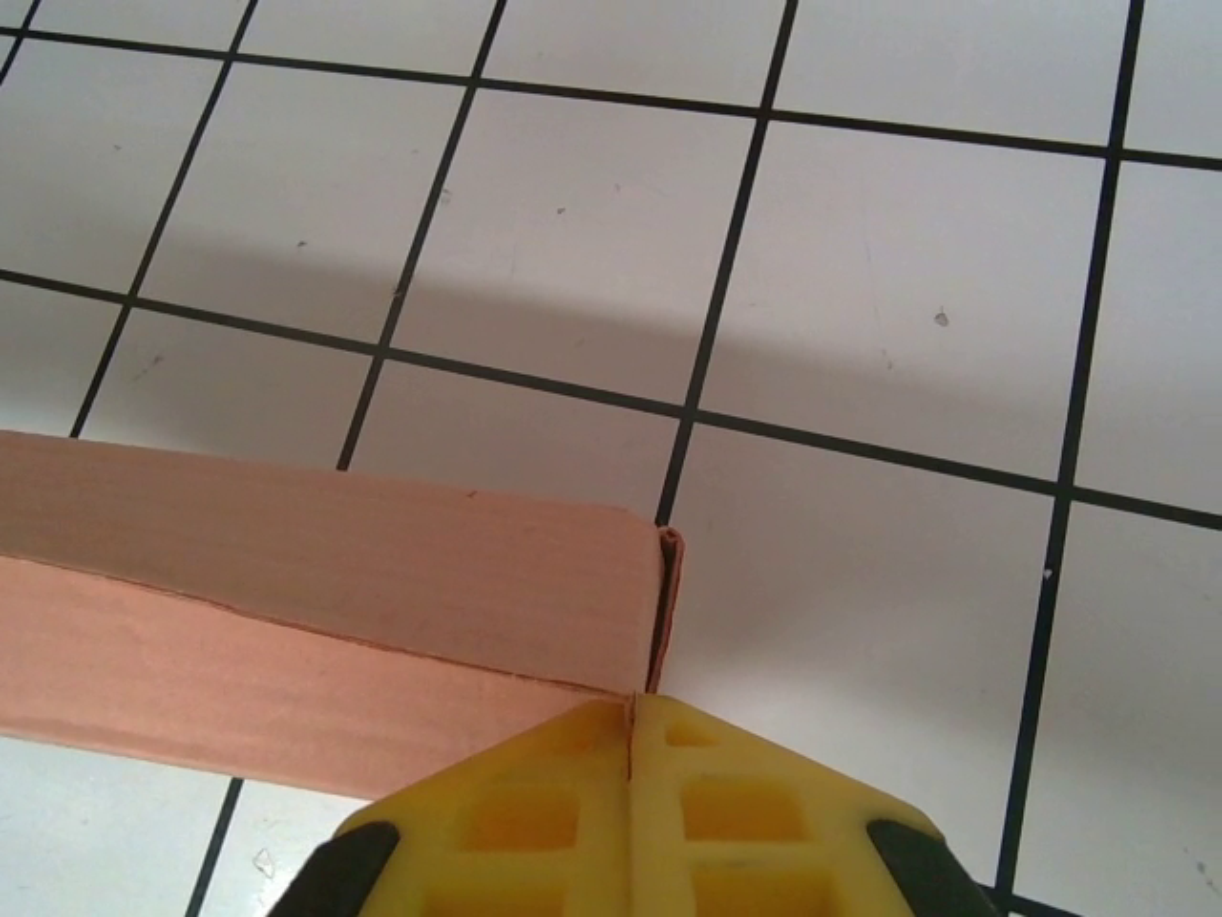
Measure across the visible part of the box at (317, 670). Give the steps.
True span ≈ 4.8 cm
Edge pixels: (303, 785), (343, 474)
Span in the image = √((343 − 303)² + (785 − 474)²) = 314 px
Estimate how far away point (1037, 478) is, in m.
0.195
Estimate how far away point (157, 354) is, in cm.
25.3
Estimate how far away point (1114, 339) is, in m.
0.200
